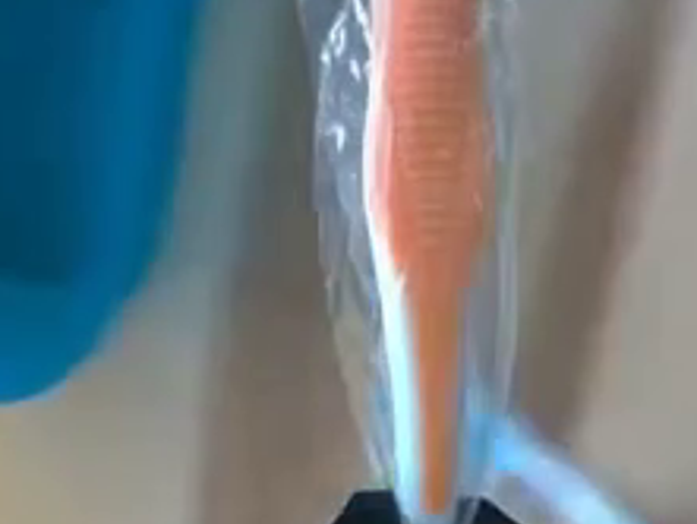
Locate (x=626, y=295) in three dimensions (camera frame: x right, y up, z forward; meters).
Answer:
(0.062, -0.008, 0.232)

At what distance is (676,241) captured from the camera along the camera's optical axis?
231mm

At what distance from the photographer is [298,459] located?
24.2cm

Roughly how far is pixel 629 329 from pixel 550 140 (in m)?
0.046

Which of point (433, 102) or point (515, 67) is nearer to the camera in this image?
point (433, 102)

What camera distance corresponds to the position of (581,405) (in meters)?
0.235

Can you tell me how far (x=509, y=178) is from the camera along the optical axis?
233 millimetres

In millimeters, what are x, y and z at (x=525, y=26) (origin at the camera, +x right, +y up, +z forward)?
(38, 50, 231)

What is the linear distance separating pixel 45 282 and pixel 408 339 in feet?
0.527

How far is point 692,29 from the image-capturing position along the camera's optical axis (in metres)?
0.228

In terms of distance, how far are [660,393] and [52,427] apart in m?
0.145

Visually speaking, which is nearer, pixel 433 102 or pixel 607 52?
pixel 433 102

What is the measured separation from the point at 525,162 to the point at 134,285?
3.71 inches

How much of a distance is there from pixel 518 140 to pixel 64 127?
4.06 inches

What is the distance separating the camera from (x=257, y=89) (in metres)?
0.237

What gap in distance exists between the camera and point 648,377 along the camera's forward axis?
0.233m

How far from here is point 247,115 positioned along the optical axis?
0.237 meters

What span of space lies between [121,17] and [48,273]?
0.198ft

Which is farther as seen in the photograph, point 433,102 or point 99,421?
point 99,421

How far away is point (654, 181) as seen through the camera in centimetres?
23.0

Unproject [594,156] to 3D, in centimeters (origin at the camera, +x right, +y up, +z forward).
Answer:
(5.4, 2.3, 23.1)
